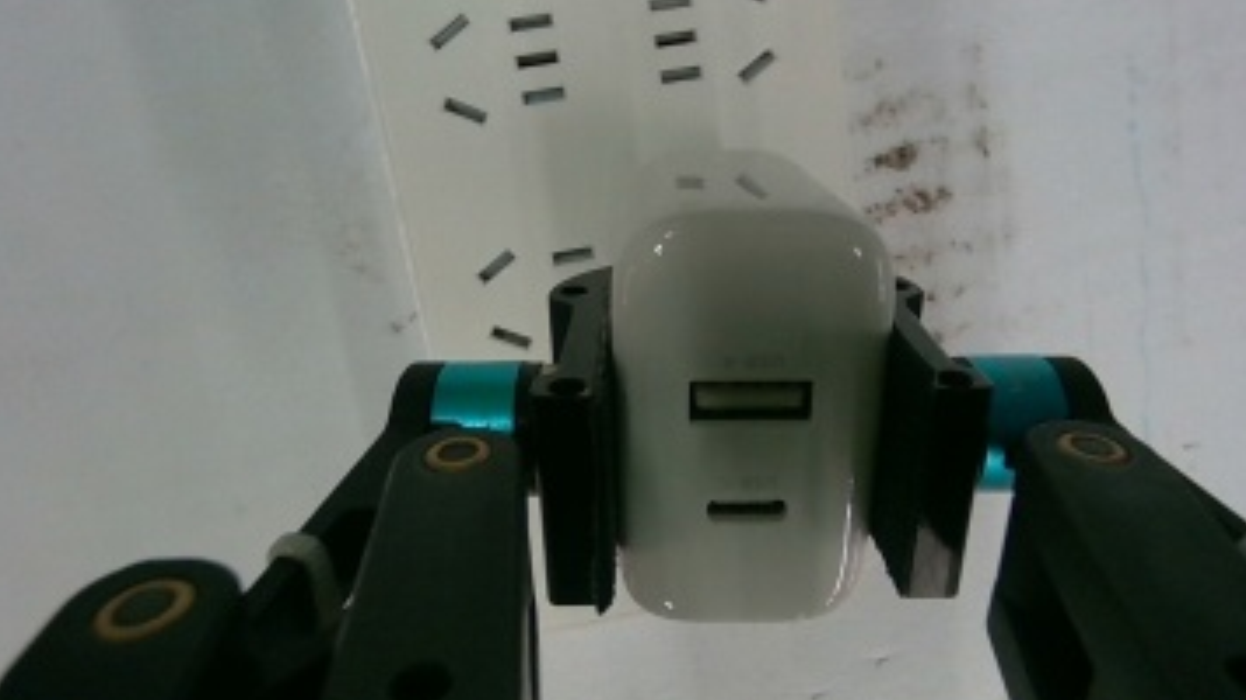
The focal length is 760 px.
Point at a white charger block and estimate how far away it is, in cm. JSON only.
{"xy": [754, 292], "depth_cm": 8.6}
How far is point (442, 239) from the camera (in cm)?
13.9
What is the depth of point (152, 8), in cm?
15.1
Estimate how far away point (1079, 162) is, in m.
0.180
